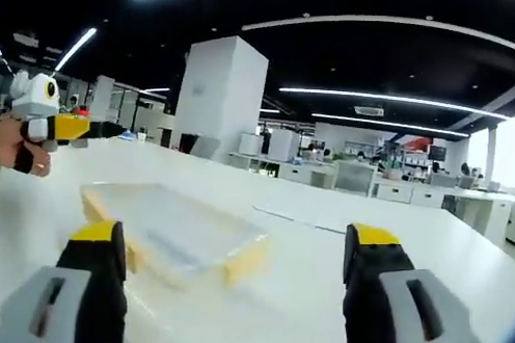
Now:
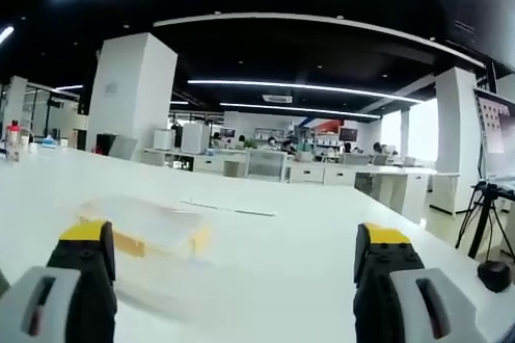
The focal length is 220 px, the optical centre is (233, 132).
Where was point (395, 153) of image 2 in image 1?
[480, 176]
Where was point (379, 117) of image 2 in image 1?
[467, 136]
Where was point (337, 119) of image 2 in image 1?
[427, 136]
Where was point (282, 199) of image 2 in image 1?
[372, 217]
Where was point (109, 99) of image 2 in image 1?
[196, 101]
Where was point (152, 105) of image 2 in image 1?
[240, 110]
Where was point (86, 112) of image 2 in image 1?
[173, 112]
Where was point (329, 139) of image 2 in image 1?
[417, 158]
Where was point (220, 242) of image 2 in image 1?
[286, 267]
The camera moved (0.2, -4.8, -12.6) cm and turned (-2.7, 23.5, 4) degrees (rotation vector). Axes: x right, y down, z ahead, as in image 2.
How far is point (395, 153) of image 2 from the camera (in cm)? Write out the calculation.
In image 1: (480, 176)
Lens distortion: too large to triangulate
Depth by eye ≈ 496.9 cm
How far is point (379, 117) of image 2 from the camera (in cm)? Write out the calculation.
In image 1: (467, 136)
Lens distortion: too large to triangulate
Depth by eye ≈ 537.6 cm
